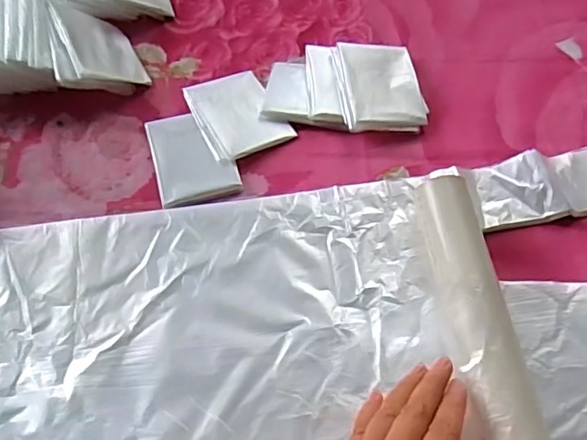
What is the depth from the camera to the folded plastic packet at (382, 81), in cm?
46.9
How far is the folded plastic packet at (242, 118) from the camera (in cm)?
47.2
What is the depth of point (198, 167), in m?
0.45
